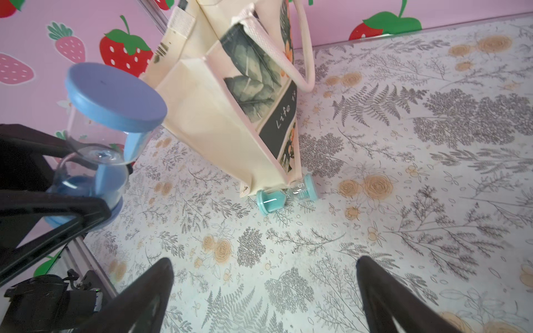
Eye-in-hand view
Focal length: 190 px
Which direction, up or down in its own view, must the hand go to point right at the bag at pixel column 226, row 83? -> up
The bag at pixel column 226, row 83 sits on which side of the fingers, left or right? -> left
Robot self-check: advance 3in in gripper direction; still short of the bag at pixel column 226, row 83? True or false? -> true
